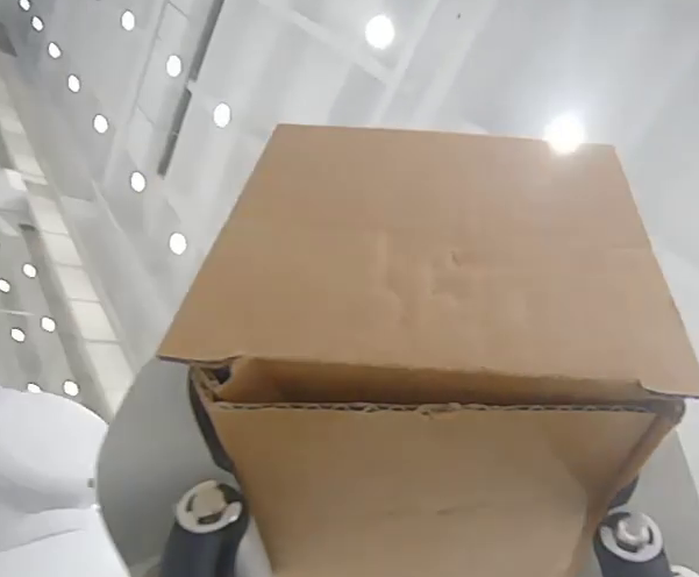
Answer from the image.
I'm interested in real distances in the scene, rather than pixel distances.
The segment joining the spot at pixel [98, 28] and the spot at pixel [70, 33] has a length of 2 feet.
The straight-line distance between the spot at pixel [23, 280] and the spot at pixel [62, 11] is 12 feet.
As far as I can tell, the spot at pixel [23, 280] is 24 feet from the camera.
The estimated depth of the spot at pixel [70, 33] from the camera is 27 feet.
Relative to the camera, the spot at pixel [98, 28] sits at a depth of 26 feet.
